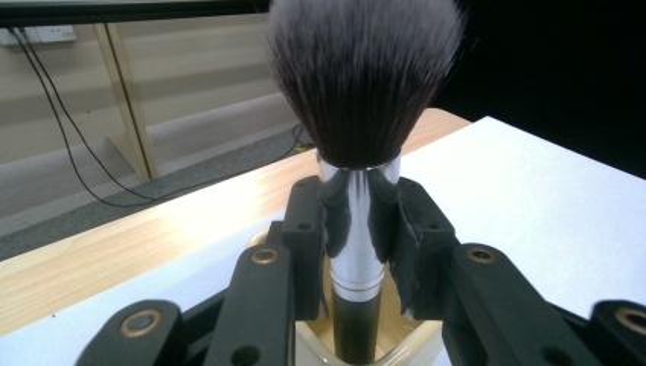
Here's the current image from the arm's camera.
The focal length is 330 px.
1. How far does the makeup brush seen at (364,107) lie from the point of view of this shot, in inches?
About 2.7in
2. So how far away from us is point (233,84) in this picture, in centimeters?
About 141.4cm
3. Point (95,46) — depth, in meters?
About 1.022m
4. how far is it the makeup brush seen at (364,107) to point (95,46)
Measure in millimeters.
About 1262mm
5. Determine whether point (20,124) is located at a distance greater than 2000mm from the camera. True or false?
False
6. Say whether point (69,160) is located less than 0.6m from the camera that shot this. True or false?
False
